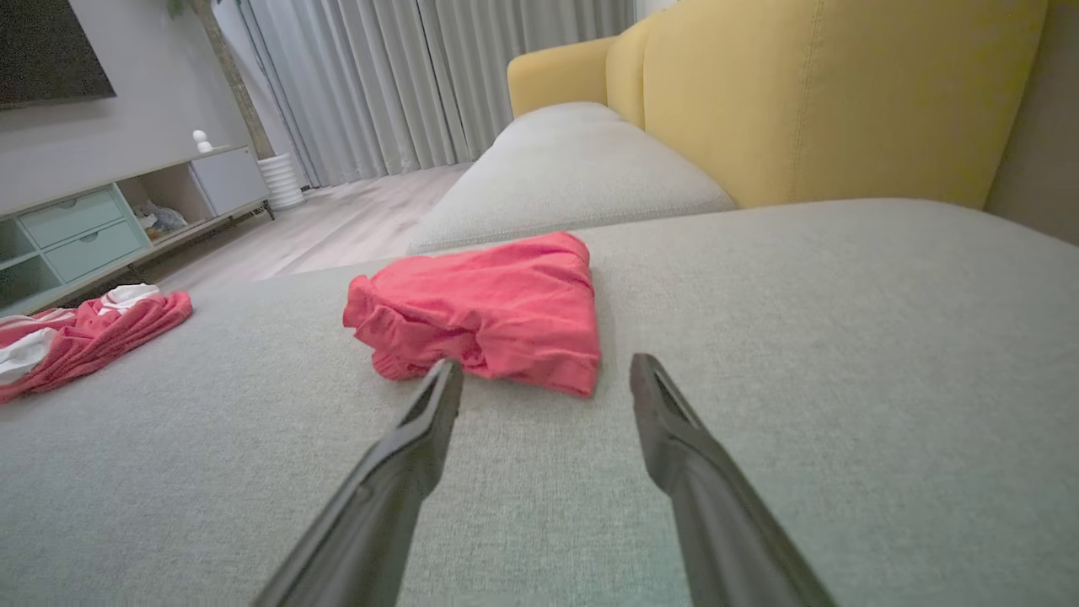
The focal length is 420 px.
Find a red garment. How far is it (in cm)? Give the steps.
Pixel: (492, 308)
Edges: (357, 337), (593, 311)
Apparent span = √((593 - 357)² + (337 - 311)²) = 237 px
Actual span ≈ 13.8 cm
Distance = focal length · actual span / apparent span = 420 · 13.8 / 237 = 24.5 cm
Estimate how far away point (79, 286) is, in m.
1.652
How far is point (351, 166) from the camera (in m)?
3.745
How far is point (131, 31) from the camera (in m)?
2.263
